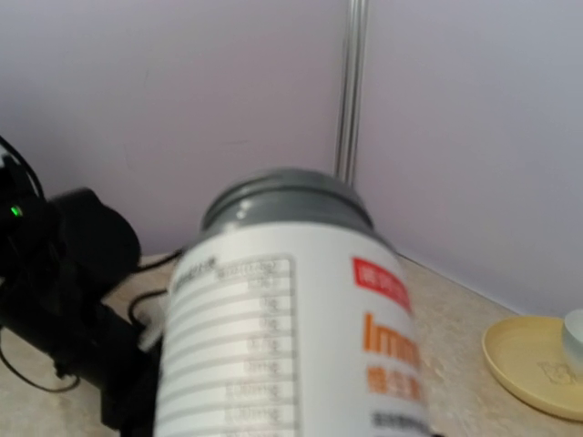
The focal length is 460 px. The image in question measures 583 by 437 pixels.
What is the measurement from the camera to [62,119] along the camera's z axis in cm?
66.7

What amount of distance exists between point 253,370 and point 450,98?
2.479 feet

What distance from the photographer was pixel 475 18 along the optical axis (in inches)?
26.28

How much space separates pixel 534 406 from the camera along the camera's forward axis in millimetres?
421

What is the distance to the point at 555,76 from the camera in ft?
1.874

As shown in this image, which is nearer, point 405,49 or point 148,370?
point 148,370

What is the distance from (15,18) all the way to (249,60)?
0.395 m

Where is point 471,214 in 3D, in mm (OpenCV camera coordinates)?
(299, -7, 723)

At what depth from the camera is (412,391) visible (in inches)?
2.87

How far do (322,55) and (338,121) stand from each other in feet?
0.462

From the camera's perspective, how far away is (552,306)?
608mm

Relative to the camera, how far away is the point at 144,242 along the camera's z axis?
31.44 inches

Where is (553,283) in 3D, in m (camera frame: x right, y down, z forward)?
(0.380, 0.092, 0.605)

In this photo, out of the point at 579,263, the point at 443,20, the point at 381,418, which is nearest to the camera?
the point at 381,418

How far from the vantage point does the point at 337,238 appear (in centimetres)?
8.1

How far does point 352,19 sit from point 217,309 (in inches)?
36.31

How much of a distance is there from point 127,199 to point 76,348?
0.486m

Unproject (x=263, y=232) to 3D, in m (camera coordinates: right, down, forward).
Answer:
(-0.004, 0.002, 0.081)

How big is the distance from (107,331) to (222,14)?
61.5 centimetres

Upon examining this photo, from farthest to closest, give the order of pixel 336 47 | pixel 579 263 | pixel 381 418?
pixel 336 47
pixel 579 263
pixel 381 418

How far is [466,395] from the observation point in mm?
454

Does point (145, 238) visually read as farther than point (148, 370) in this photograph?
Yes
